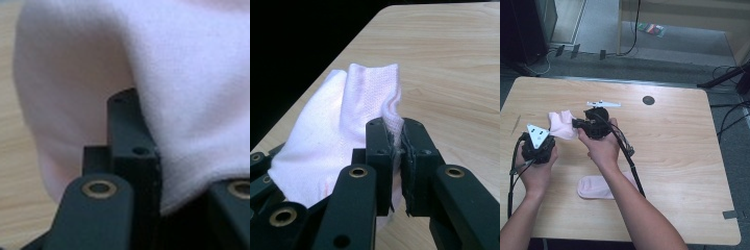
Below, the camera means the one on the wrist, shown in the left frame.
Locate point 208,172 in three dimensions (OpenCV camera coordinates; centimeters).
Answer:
(1.6, 0.9, 8.2)

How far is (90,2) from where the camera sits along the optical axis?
100mm

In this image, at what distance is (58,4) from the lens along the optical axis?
0.103 metres

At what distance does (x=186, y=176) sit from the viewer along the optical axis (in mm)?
84

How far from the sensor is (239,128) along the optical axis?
8.7 centimetres

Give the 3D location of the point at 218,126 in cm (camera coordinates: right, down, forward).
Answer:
(2.0, 0.0, 8.8)

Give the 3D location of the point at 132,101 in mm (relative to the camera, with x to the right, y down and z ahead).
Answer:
(2, -6, 106)

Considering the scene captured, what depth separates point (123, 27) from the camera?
0.097 m

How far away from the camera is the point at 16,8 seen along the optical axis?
1.244ft

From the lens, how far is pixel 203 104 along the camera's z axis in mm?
89

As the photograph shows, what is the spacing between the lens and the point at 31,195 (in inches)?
8.59

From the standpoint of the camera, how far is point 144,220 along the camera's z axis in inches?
3.28
